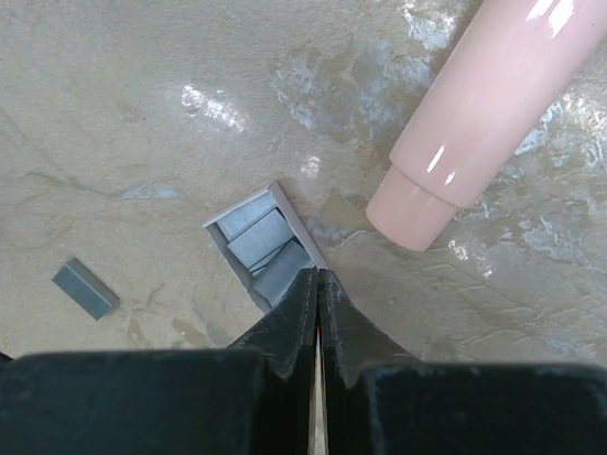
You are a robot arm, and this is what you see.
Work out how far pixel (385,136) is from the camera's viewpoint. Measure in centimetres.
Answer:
about 15.1 cm
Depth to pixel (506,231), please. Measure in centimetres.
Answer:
about 15.5 cm
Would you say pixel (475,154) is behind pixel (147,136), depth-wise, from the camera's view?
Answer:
nope
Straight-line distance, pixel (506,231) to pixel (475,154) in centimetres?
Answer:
about 4.8 cm
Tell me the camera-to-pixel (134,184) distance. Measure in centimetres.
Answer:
about 17.4 cm
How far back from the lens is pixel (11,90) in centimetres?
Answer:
about 17.0 cm
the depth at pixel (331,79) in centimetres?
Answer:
about 14.8 cm
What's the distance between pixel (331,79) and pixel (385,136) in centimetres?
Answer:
about 2.7 cm
